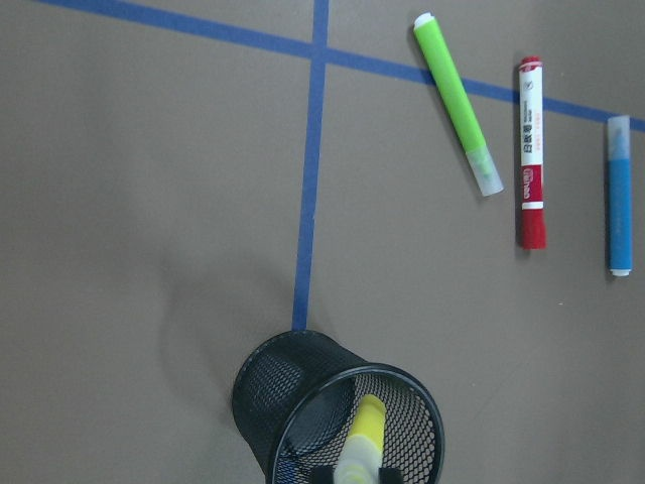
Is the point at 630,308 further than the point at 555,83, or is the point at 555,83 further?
the point at 630,308

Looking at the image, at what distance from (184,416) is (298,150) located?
17.6 centimetres

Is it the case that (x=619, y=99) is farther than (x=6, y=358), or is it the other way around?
(x=619, y=99)

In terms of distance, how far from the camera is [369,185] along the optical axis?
0.316m

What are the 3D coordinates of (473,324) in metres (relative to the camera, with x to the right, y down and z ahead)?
(0.113, 0.060, 0.352)

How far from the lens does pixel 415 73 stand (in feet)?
1.074

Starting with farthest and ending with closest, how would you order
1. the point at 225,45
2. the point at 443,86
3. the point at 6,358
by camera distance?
the point at 443,86 > the point at 225,45 > the point at 6,358

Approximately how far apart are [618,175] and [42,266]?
42.6cm

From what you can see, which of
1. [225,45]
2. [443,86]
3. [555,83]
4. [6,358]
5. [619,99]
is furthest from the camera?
[619,99]

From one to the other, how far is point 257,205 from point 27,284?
131 millimetres

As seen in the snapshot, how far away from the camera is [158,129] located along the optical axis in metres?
0.267

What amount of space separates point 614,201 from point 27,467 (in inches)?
17.95

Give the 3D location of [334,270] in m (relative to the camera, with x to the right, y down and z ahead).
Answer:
(0.008, 0.018, 0.309)

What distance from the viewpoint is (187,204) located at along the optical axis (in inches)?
10.78

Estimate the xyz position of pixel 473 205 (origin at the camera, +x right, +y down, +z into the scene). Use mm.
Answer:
(112, -29, 349)

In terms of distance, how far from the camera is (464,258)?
34.7 cm

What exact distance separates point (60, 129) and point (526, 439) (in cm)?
39.4

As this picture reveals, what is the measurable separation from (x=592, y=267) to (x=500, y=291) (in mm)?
99

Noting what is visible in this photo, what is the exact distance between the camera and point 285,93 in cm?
29.3

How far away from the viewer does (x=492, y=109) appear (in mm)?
353

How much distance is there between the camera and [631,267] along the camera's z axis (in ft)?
1.289

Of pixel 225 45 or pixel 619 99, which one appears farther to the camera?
pixel 619 99

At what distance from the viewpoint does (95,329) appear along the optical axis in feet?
0.847
